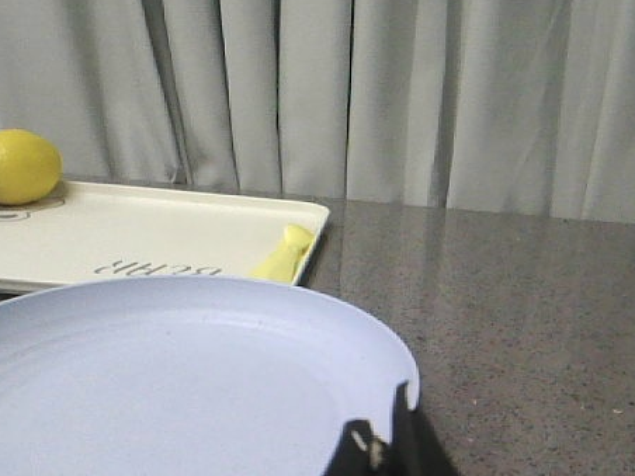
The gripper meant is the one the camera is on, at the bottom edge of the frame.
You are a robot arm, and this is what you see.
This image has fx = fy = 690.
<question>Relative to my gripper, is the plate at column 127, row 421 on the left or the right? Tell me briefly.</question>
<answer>Left, I think.</answer>
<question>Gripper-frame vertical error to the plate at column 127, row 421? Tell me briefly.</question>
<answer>Move 10.1 centimetres down.</answer>
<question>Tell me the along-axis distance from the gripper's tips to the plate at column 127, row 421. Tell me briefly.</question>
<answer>17.5 centimetres from the fingertips.</answer>
